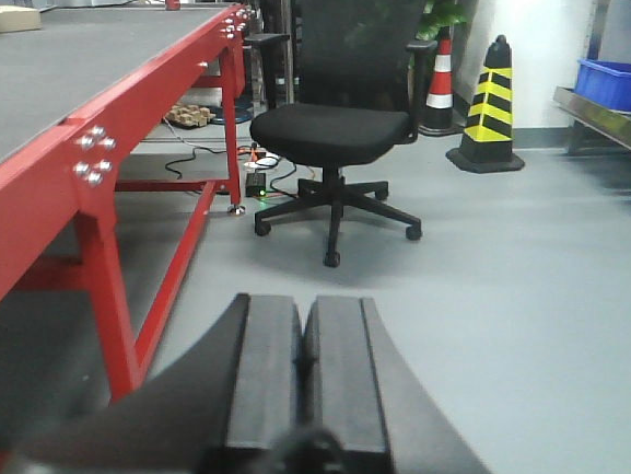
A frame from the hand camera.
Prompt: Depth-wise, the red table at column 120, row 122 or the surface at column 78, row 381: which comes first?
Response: red table at column 120, row 122

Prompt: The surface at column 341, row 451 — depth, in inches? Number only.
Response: 3.1

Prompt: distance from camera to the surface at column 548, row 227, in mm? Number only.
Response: 2124

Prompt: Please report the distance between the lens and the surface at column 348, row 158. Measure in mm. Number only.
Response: 1676

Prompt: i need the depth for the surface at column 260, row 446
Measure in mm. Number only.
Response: 78

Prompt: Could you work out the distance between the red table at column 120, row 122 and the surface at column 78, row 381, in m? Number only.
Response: 0.807

